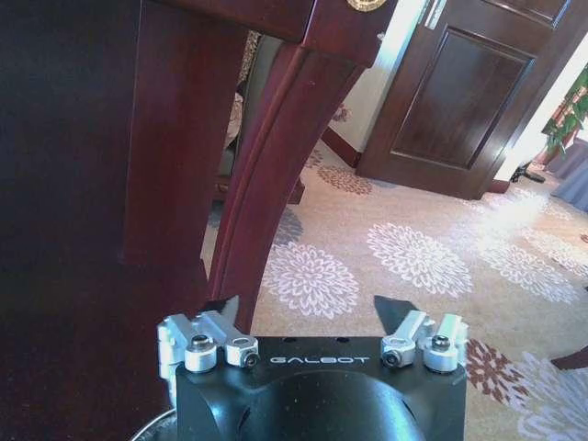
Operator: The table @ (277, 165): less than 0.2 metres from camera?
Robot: no
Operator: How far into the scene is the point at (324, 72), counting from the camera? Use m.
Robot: Somewhere near 0.316 metres.
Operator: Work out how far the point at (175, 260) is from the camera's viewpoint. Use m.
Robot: About 0.861 metres from the camera.
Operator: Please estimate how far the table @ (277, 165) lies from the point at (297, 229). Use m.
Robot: Around 0.933 metres, point to point.
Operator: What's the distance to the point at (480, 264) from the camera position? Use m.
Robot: Looks like 1.524 metres.
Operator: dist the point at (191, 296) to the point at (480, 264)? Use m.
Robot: About 1.259 metres.
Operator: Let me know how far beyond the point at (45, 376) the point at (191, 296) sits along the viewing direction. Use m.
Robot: That's about 0.228 metres.
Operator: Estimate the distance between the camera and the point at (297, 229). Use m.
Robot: It's 1.321 metres away.
